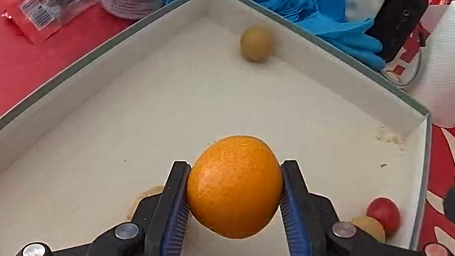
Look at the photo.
Prompt: A vertical line starts at the photo's centre and slides sideways. To cross the white box tray @ (x=159, y=101) before reaching a side edge, which way should it slide, left or right?
Response: left

Prompt: Splitting the photo down the middle, which half would be wrong to throw away if the part of the white box tray @ (x=159, y=101) is needed, right or left?
Response: left

